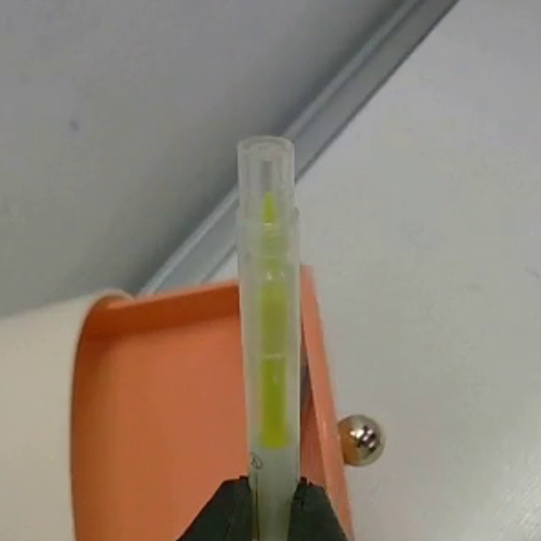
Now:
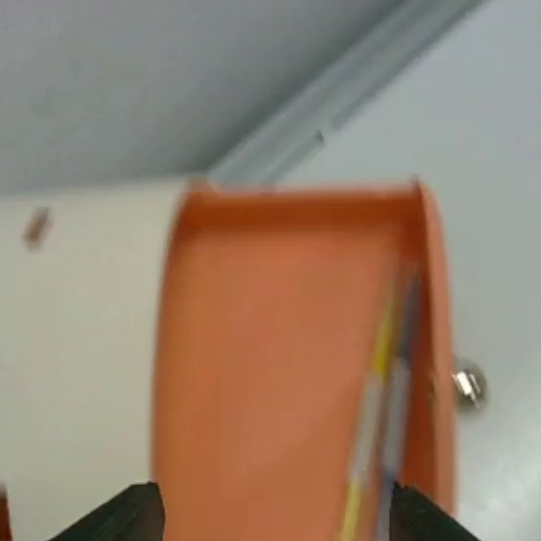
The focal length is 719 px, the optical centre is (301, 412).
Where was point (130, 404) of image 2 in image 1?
[52, 501]
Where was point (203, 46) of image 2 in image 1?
[122, 175]
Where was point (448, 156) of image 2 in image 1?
[362, 237]
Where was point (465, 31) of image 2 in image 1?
[361, 126]
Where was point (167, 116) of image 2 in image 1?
[99, 240]
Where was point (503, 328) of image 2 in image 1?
[434, 384]
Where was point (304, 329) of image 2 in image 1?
[221, 412]
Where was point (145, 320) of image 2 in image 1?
[59, 424]
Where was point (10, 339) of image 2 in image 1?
out of view
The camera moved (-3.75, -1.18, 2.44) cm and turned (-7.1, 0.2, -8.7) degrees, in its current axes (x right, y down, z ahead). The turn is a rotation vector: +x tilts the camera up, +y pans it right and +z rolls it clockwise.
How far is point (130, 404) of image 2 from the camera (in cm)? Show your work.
Same point in image 1: (52, 501)
Lens distortion: small
Without the rotation = (52, 501) rotated by (7.1, -0.2, 8.7) degrees = (46, 373)
Disparity in x = 46 - 130 = -84 px
Pixels from centre = 46 - 301 = -255 px
Depth = (focal length * move right - pixels from centre * move ahead) / disparity = (719 * (-3.75) - (-255) * 2.44) / (-84) = (-2696.25 - (-622.2)) / (-84) = -2074.05 / (-84) = 24.7 cm
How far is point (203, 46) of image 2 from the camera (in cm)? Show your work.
Same point in image 1: (122, 175)
Lens distortion: small
Without the rotation = (122, 175) rotated by (7.1, -0.2, 8.7) degrees = (157, 45)
Disparity in x = 157 - 203 = -46 px
Pixels from centre = 157 - 301 = -144 px
Depth = (focal length * move right - pixels from centre * move ahead) / disparity = (719 * (-3.75) - (-144) * 2.44) / (-46) = (-2696.25 - (-351.36)) / (-46) = -2344.89 / (-46) = 51.0 cm
